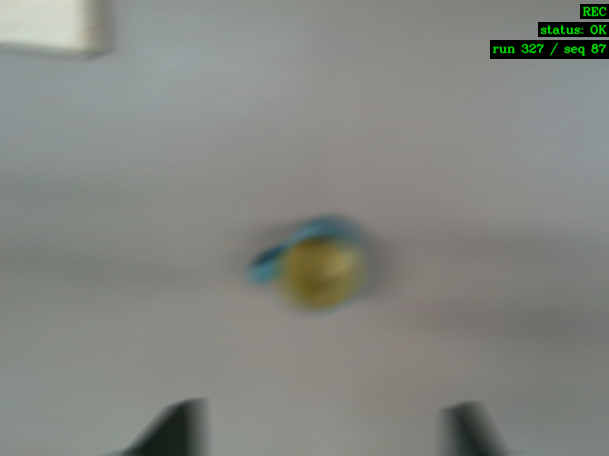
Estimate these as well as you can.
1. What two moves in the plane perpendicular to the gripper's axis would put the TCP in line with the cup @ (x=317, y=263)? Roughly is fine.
left: 30 mm; up: 14 mm
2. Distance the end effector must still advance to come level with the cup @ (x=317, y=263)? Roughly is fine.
340 mm
